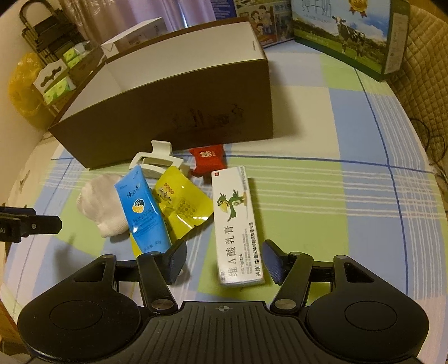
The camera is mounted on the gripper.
> What would you say the width of the white carton at (x=238, y=257) is? No need to be exact. Write numbers in words.
four centimetres
